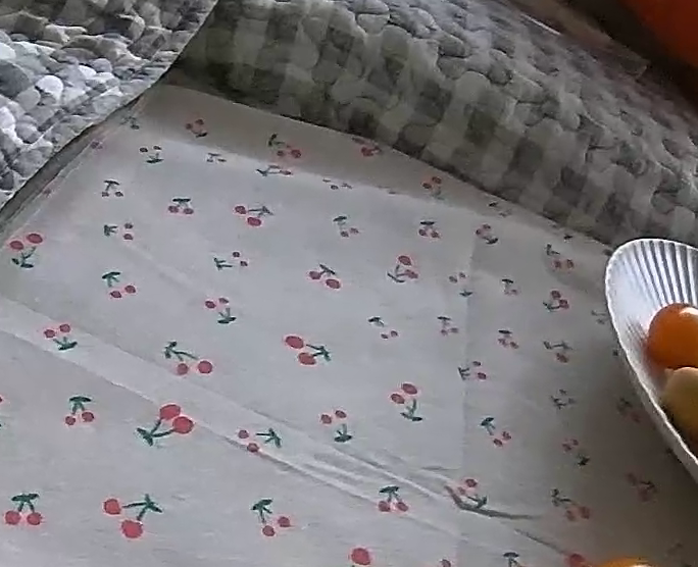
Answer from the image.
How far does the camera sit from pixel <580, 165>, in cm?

41.8 cm

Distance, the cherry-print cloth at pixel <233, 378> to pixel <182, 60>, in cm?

21.0 cm

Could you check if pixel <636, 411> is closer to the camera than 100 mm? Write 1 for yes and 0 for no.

0

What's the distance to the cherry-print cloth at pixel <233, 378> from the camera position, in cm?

25.9 cm

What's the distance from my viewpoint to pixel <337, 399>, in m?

0.269 m

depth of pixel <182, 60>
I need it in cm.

39.2 cm

